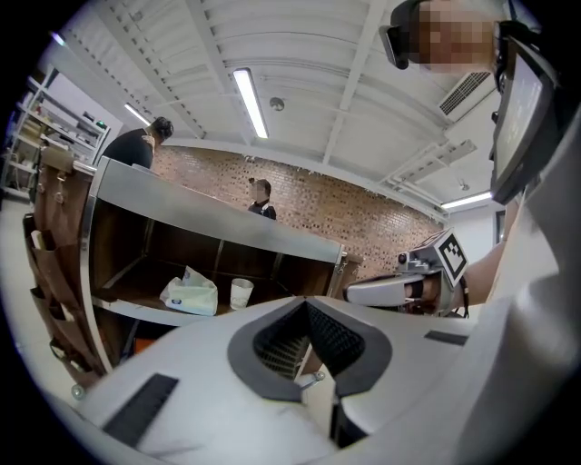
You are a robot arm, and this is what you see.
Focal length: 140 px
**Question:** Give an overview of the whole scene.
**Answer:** This is a wide fisheye view of an indoor room with a white ceiling and a brown back wall, with a dark gripper at the bottom centre. A cart or shelf unit with a brown interior holds a white cup and a plastic packet, and a brown organizer with pockets hangs on its left side. A person wearing equipment is close by on the right, and two other people are farther back.

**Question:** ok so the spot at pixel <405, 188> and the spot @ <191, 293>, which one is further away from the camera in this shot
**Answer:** spot at pixel <405, 188>

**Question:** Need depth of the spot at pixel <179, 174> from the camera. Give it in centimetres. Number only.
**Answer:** 232

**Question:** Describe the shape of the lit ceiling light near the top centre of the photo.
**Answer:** A long, narrow rectangle

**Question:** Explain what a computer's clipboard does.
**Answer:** It temporarily holds copied or cut data so that it can be pasted somewhere else.

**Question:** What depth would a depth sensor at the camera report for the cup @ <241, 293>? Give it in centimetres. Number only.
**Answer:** 38

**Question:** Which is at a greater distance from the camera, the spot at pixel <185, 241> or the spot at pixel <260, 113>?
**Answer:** spot at pixel <260, 113>

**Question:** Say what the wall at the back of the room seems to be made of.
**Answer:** It seems to be made of brick.

